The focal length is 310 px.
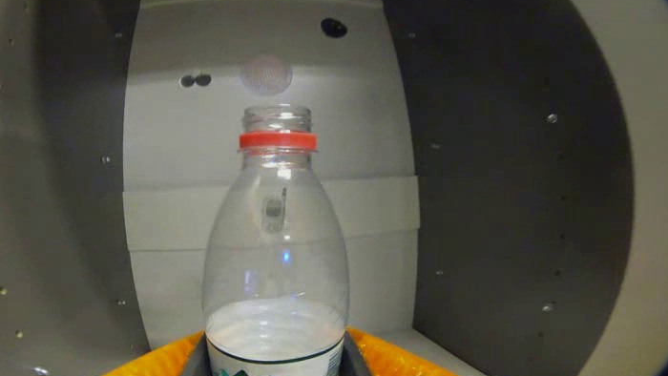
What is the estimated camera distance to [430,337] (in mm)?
343

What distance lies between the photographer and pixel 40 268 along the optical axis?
119mm

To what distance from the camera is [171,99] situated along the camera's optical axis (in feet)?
0.98

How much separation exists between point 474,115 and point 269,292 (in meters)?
0.27

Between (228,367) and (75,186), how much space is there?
20.1 centimetres

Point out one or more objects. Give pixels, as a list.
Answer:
- clear plastic bottle [276,252]

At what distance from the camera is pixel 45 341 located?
10.1 cm

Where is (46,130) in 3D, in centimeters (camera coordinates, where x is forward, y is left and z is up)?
(13.5, 19.3, 4.7)

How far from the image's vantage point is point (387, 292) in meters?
0.38

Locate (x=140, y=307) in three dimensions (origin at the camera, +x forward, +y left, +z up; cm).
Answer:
(27.9, 21.8, -16.4)

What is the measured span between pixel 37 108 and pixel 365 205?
341mm

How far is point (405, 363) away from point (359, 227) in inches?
10.09

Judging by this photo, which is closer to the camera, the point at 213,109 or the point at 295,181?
the point at 295,181

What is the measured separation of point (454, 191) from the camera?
12.41 inches

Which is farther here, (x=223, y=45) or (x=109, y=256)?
(x=223, y=45)

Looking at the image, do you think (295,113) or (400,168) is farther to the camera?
(400,168)

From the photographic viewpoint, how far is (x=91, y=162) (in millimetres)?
206

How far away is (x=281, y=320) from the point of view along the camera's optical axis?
9.8 cm
